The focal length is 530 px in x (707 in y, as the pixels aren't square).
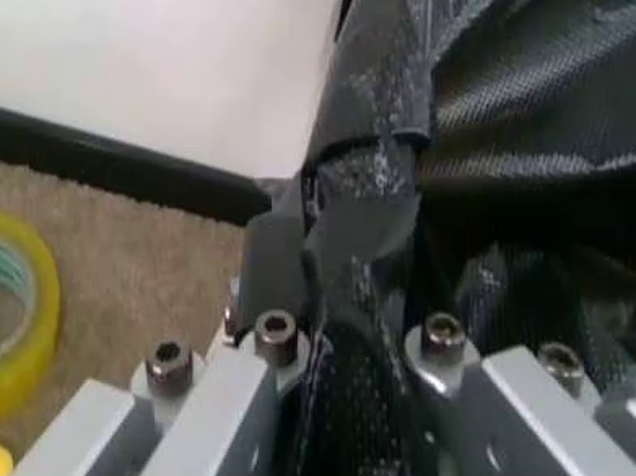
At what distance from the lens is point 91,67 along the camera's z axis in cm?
42.7

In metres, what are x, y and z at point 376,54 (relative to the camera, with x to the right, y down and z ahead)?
(0.013, -0.030, 0.114)

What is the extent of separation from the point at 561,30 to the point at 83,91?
414 millimetres

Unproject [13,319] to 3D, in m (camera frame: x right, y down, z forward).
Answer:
(-0.249, 0.050, 0.417)

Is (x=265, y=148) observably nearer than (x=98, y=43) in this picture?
No

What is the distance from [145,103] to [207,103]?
2.15 inches

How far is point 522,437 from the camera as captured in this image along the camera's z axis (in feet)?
0.251

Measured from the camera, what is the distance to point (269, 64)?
0.442m

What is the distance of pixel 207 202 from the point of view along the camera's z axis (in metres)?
0.533

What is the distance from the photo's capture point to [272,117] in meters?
0.479

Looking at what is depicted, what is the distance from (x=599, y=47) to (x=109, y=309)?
42.6cm

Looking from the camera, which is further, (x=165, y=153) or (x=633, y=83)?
(x=165, y=153)

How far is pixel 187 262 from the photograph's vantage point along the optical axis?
0.515 m

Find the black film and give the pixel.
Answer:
(357, 301)

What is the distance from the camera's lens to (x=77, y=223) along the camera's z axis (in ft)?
1.582

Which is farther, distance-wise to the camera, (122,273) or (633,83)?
(122,273)

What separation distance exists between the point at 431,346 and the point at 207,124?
0.413 meters

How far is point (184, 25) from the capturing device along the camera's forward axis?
1.346ft
